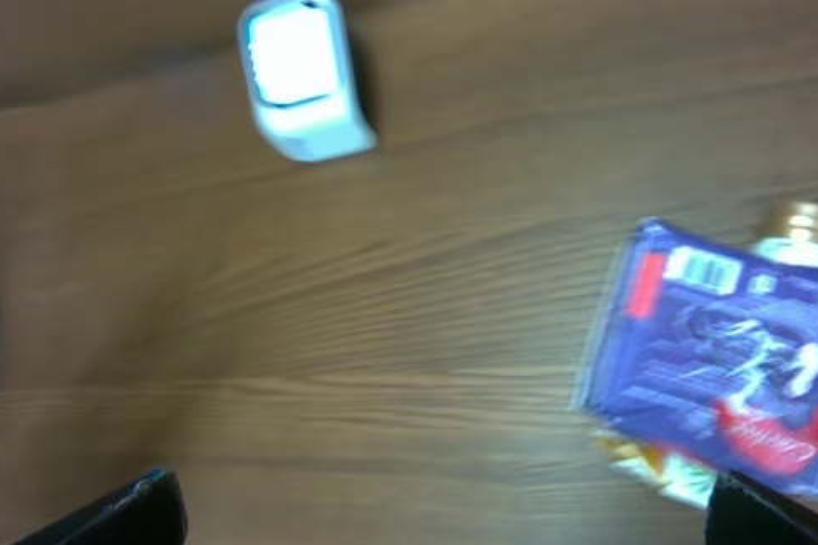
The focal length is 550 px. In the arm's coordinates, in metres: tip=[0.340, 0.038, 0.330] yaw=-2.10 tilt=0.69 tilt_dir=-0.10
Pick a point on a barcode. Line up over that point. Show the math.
Barcode: at (703, 269)
Spot straight below the gripper: (589, 427)
Offset right in the image ≈ 0.073 m
Offset up in the image ≈ 0.090 m
Image right, in the arm's axes = (cos(yaw), sin(yaw)) = (cos(-2.10), sin(-2.10)) = (-0.505, -0.863)
Image up, in the arm's axes = (-sin(yaw), cos(yaw)) = (0.863, -0.505)
Move = offset right × image right + offset up × image up = 0.073 × (-0.505, -0.863) + 0.090 × (0.863, -0.505) = (0.041, -0.108) m
Target = tip + move = (0.340, 0.038) + (0.041, -0.108) = (0.381, -0.070) m
Distance to move = √(0.041² + (-0.108)²) = 0.116 m
Lined up before the move (within 0.02 m)? 0.116 ≥ 0.02, so no
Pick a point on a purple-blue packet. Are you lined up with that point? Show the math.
Purple-blue packet: at (728, 376)
Spot straight below the gripper: (589, 427)
Offset right in the image ≈ 0.082 m
Offset up in the image ≈ 0.032 m
Image right, in the arm's axes = (cos(yaw), sin(yaw)) = (cos(-2.10), sin(-2.10)) = (-0.505, -0.863)
Image up, in the arm's axes = (-sin(yaw), cos(yaw)) = (0.863, -0.505)
Move = offset right × image right + offset up × image up = 0.082 × (-0.505, -0.863) + 0.032 × (0.863, -0.505) = (-0.014, -0.087) m
Target = tip + move = (0.340, 0.038) + (-0.014, -0.087) = (0.326, -0.049) m
Distance to move = √((-0.014)² + (-0.087)²) = 0.088 m
Lined up (within 0.02 m)? 0.088 ≥ 0.02, so no
